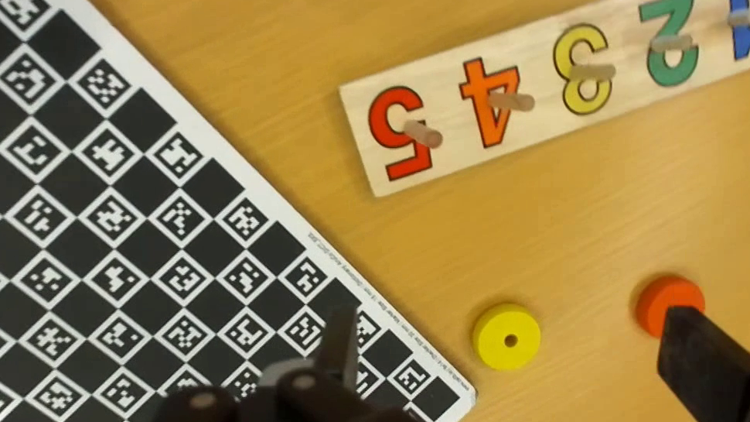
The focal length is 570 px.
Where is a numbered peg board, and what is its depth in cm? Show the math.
Position in the image: (434, 90)
Endpoints: (555, 15), (590, 123)
Size in pixels = sqrt((590 - 555)**2 + (123 - 15)**2) = 114 px
True size ~ 5.3 cm
Depth = focal length * true size / size in pixels = 570 * 5.3 / 114 = 26.5 cm
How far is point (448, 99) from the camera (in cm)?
25.9
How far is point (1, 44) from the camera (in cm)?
22.4
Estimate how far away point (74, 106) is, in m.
0.235
